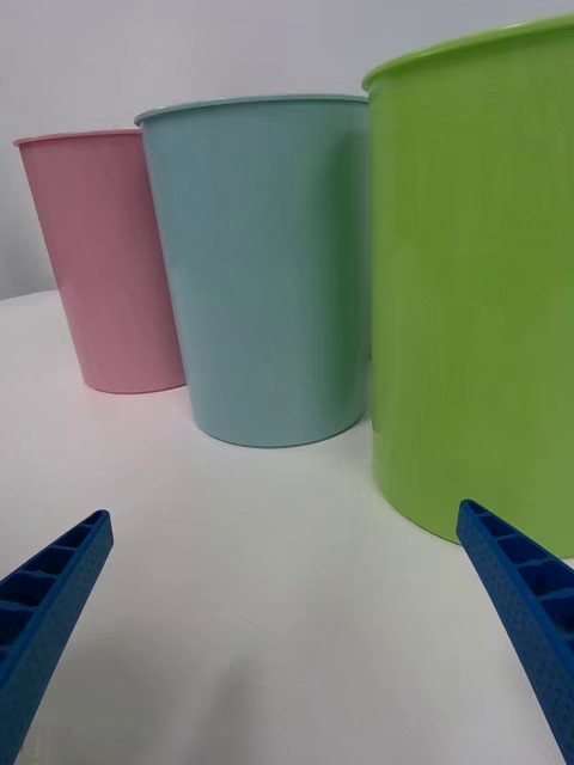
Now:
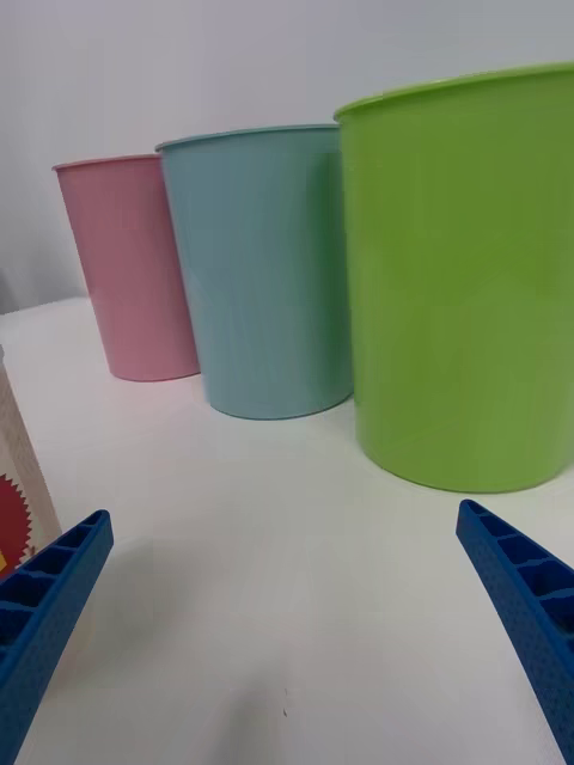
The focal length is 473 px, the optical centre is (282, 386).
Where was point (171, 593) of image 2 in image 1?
[142, 707]
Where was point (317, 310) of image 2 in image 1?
[327, 321]
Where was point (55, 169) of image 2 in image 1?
[18, 143]
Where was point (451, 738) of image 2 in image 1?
out of view
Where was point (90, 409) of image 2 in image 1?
[57, 426]
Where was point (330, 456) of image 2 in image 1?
[341, 498]
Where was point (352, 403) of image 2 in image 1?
[362, 428]
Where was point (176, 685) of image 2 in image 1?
out of view
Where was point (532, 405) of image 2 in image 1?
out of view
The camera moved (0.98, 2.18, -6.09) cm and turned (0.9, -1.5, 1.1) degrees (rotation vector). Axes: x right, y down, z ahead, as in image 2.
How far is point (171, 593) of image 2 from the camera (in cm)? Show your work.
Match in image 1: (142, 707)
Lens distortion: too large to triangulate
Depth by eye ≈ 23.9 cm
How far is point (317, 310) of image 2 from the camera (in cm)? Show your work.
Match in image 1: (327, 321)
Lens distortion: small
Corrected for the turn = (327, 321) rotated by (-0.9, 1.5, -1.1) degrees = (338, 327)
Disparity in x = 338 − 317 = 21 px
Pixels from centre = 338 − 282 = 56 px
Depth = (focal length × move right − pixels from centre × move ahead) ÷ disparity = (473 × 0.98 − 56 × (-6.09)) ÷ 21 = (463.54 − (-341.04)) ÷ 21 = 804.58 ÷ 21 = 38.3 cm
